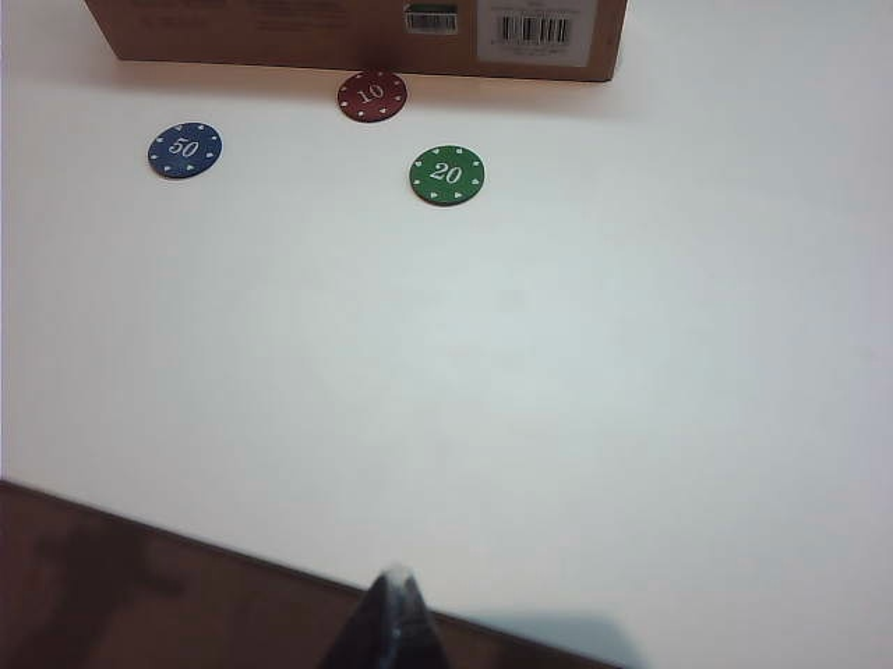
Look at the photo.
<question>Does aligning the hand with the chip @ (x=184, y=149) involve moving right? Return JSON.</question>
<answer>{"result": false}</answer>
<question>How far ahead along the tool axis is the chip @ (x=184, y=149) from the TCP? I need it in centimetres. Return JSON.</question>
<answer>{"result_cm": 27.7}</answer>
